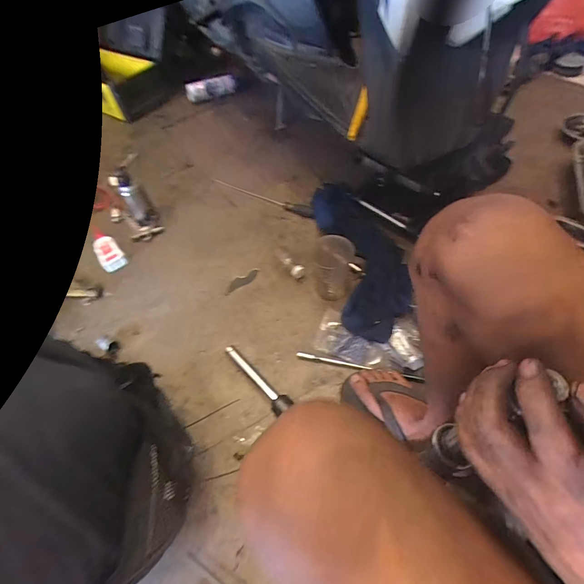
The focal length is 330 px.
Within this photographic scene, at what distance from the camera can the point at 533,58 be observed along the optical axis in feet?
4.483

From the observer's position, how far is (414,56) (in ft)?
1.829

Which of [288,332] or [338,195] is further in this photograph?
[338,195]

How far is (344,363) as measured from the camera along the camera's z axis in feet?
2.259

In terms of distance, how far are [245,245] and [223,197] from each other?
264 mm

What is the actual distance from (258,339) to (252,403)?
14.4 cm

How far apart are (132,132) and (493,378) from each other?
1.737m

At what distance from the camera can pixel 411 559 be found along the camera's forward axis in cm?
17.5

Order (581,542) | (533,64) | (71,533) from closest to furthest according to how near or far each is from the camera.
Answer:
(581,542) → (71,533) → (533,64)

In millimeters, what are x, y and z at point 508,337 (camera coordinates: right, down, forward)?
(164, 35, 252)

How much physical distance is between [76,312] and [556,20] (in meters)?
2.018

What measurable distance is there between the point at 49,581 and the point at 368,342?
573mm

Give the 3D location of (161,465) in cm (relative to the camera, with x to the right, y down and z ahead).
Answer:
(-18.0, 23.9, 45.6)

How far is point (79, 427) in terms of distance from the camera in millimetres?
390

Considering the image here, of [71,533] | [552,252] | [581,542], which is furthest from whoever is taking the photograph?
[71,533]

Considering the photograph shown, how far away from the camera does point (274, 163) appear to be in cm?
146.0

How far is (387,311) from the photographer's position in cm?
73.0

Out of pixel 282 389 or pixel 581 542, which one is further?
pixel 282 389

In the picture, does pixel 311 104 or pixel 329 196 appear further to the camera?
pixel 329 196

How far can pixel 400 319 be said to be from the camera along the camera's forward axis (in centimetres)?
73.4

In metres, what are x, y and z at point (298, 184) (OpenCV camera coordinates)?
(0.020, -0.358, 1.104)

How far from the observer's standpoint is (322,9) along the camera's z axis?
112.4 cm

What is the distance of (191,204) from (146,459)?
2.676ft
